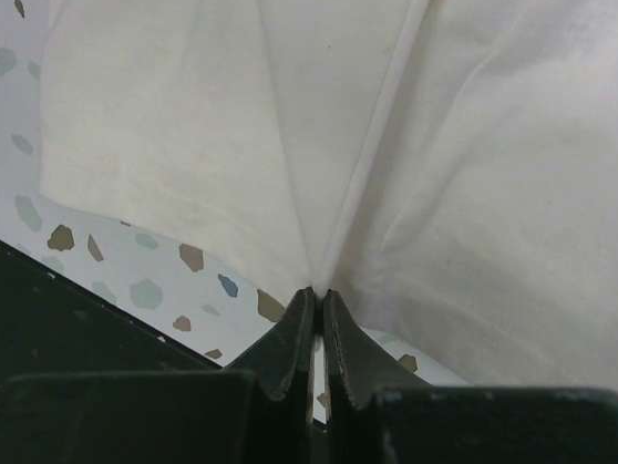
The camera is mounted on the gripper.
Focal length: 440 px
- If you measured from the camera, would the cloth seen at (237, 121) or pixel (363, 41) be closer?
- pixel (363, 41)
- If you measured from the camera, would pixel (256, 213) or pixel (381, 80) be closer?
- pixel (381, 80)
- If you measured from the camera, would pixel (151, 4) or pixel (610, 152) be closer?
- pixel (610, 152)
- If you measured from the camera, would pixel (382, 61) or pixel (166, 140) be closer?
- pixel (382, 61)
- How far off is the cloth seen at (237, 121) from pixel (256, 213)?
- 32 millimeters
- Find the real distance, not the image one, between pixel (381, 80) and pixel (610, 152).
- 66 millimeters
- Distance of pixel (151, 4) relative to pixel (363, 41)?
- 75 millimeters
- Q: distance between pixel (382, 61) and pixel (166, 140)?
- 83 millimeters
